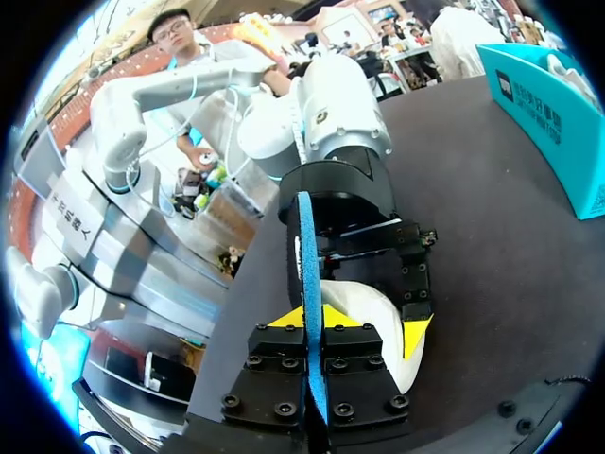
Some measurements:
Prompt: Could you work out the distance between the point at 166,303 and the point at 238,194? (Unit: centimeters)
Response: 160.5 cm

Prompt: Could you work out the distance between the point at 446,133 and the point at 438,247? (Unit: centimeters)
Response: 24.9 cm

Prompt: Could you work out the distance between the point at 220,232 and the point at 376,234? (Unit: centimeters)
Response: 212.2 cm

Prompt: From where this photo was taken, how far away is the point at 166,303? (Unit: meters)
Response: 0.512 m

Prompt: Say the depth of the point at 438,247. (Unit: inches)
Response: 7.9 in

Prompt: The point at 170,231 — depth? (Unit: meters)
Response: 0.596 m

